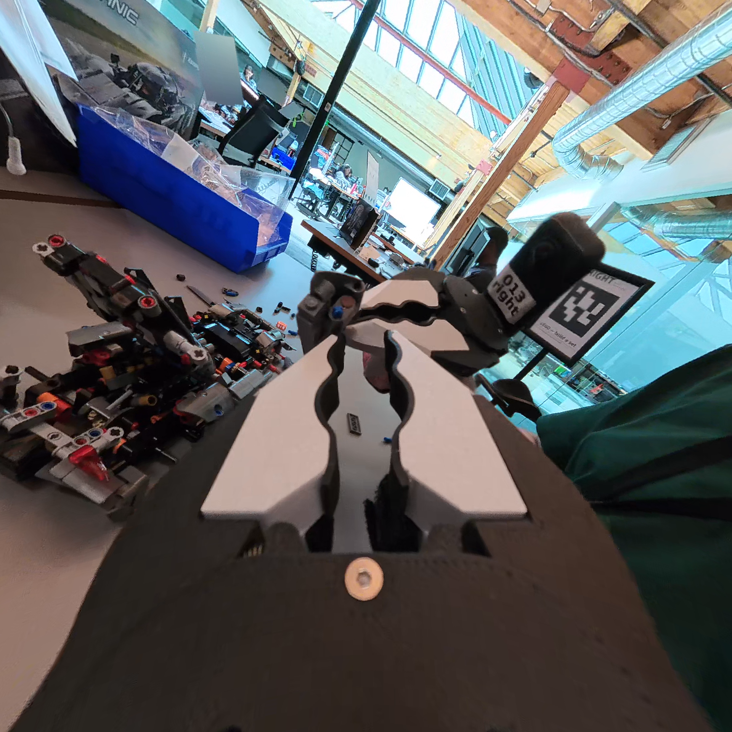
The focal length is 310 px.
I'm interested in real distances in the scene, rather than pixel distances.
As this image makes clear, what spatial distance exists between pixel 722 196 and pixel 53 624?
484.2cm

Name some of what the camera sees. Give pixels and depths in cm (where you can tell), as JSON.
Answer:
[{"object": "black office chair", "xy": [249, 130], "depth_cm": 204.5}, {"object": "ribbed silver duct", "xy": [641, 79], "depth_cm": 222.3}, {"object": "glass wall", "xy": [673, 297]}, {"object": "bright white board", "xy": [412, 210]}, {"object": "grey tabletop", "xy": [138, 230], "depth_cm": 46.4}, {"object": "slanted wooden post", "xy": [511, 154], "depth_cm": 347.8}]

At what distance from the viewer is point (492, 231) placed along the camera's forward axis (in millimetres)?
1819

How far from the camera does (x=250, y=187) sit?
0.639m

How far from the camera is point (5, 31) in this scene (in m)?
0.221

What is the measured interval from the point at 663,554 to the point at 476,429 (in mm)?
231

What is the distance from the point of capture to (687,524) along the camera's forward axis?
0.205 meters

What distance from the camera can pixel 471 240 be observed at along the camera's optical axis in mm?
1759

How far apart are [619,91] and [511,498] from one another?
3.822m

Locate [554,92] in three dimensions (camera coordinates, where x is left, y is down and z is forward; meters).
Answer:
(-1.957, -2.836, 3.189)

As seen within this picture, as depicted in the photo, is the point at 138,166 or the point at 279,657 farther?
the point at 138,166

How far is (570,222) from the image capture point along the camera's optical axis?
19.6 centimetres

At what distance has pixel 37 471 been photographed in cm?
17.0

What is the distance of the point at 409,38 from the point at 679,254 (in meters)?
4.951

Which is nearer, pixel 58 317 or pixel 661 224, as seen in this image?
pixel 58 317

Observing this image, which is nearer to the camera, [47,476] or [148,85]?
[47,476]

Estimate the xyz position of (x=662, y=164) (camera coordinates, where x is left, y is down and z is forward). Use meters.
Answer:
(-2.957, -2.010, 3.064)

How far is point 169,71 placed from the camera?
1.759ft
